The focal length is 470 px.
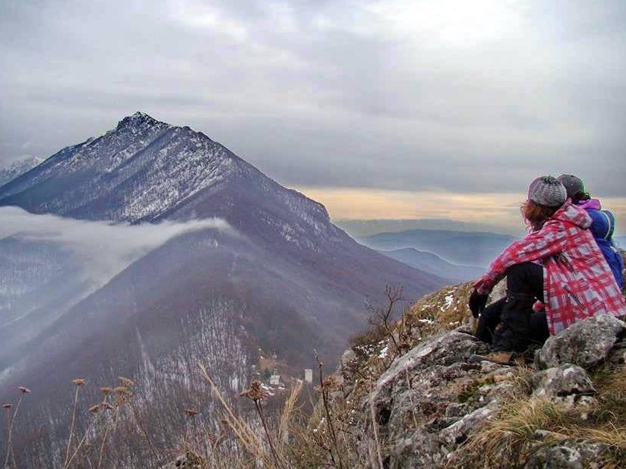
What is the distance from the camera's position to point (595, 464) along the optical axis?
3.31 meters

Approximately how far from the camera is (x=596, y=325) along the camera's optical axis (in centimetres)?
494

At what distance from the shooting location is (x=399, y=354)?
313 inches

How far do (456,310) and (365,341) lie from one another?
4.92 m

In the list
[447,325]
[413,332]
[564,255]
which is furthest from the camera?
[413,332]

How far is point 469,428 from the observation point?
4.41 m

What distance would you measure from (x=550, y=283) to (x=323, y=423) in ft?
10.9

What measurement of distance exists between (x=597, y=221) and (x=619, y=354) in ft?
7.62

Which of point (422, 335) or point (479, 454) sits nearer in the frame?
point (479, 454)

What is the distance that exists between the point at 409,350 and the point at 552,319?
8.37 feet

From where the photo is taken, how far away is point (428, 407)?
5.32 m

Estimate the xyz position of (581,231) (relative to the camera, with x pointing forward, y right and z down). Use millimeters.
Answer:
(5979, 3331, -41)

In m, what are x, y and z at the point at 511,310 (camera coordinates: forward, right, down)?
(6.27, 2.60, 1.00)

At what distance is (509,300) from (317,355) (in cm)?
435

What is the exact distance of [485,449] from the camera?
3.95 m

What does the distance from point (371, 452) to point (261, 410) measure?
74 centimetres

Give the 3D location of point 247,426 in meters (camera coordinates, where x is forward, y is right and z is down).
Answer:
(3.39, -0.47, 1.38)

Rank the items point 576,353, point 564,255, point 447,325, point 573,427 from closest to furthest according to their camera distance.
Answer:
point 573,427, point 576,353, point 564,255, point 447,325

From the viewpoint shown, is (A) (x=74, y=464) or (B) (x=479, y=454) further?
(A) (x=74, y=464)

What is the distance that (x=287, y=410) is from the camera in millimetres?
3455

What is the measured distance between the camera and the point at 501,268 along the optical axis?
628 cm

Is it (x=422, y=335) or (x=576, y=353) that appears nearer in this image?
(x=576, y=353)

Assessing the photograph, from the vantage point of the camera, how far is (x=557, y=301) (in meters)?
5.95
